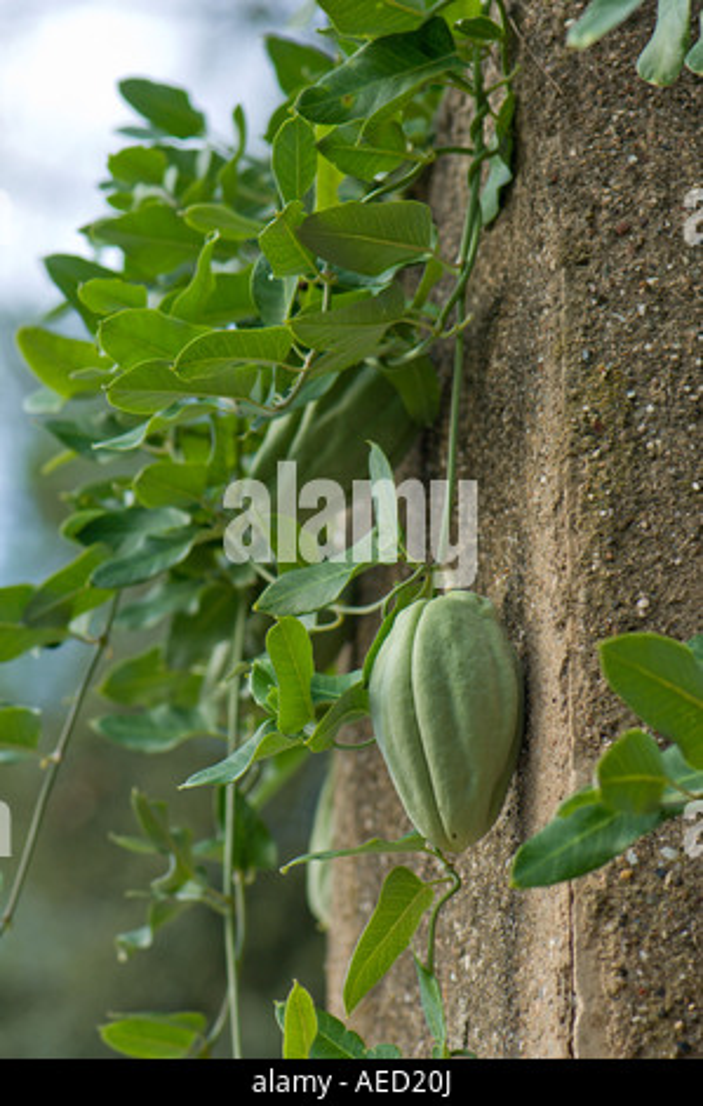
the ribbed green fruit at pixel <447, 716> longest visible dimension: 8.6 cm
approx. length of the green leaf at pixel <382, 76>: 6.0 cm
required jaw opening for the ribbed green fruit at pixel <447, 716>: 5.0 cm
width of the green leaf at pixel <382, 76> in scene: 2.4 cm
